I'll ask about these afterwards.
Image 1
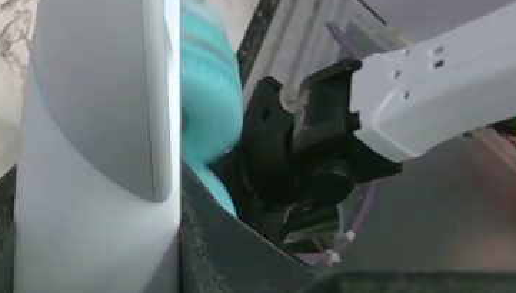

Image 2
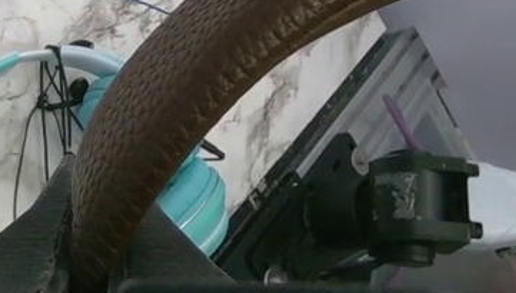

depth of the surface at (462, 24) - 780 millimetres
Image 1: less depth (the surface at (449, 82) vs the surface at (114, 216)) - the surface at (114, 216)
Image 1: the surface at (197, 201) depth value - 111 millimetres
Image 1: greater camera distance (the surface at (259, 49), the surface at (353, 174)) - the surface at (259, 49)
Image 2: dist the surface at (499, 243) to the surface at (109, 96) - 471 millimetres
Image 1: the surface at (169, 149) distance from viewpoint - 103 millimetres
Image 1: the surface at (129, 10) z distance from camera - 94 millimetres
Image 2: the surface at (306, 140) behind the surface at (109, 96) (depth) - 541 millimetres
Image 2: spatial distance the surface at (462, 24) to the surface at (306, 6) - 750 millimetres
